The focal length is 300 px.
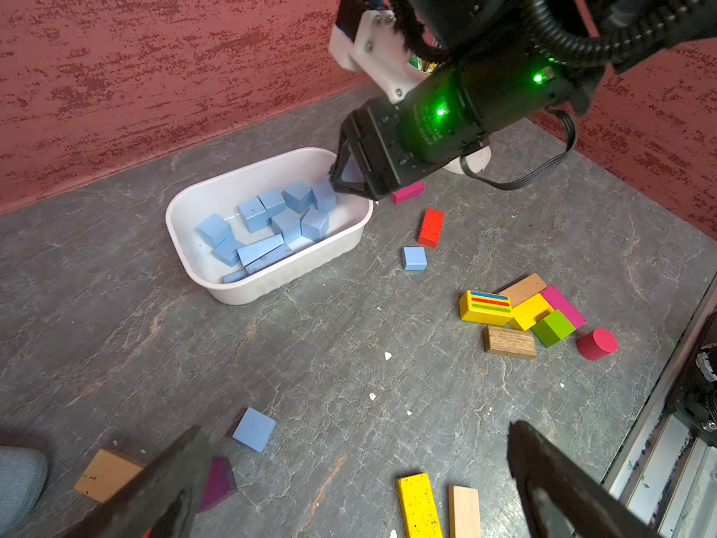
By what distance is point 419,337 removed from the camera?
0.384m

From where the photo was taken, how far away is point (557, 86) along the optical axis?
0.161m

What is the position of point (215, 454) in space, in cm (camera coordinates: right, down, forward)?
(-14.1, 17.1, 30.0)

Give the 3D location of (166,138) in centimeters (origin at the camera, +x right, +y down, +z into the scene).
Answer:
(-32.9, -21.0, 51.8)

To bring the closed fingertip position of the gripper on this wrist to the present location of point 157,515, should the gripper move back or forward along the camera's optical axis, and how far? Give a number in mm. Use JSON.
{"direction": "back", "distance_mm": 23}

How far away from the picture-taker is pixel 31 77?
1.202 feet

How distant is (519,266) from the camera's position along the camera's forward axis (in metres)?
0.456

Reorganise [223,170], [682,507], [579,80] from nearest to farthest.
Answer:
[579,80]
[682,507]
[223,170]

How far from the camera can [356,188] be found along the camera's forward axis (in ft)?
0.933

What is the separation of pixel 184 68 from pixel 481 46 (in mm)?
477

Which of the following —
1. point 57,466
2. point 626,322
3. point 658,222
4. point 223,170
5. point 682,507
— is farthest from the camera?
point 658,222

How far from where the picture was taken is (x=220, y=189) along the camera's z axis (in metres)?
0.414

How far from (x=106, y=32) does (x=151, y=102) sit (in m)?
0.093

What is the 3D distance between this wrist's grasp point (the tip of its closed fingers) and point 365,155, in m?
0.201

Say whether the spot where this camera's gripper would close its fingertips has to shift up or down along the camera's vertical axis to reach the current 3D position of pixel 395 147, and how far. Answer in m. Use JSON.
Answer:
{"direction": "up", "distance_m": 0.137}

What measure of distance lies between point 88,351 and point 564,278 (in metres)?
0.627

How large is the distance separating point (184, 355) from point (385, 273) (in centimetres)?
26.6

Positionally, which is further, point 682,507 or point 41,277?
point 41,277

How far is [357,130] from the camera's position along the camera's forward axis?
9.32 inches

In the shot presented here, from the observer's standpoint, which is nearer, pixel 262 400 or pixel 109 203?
pixel 262 400

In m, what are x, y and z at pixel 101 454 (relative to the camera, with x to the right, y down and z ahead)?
(-0.227, 0.153, 0.267)

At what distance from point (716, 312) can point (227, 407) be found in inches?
26.58

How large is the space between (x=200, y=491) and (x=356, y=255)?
36.3 cm

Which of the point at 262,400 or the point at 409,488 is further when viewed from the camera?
the point at 262,400

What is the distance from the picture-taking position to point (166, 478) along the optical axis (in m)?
0.075

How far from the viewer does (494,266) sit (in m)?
0.452

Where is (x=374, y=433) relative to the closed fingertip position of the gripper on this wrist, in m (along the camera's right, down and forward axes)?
(0.017, 0.114, 0.228)
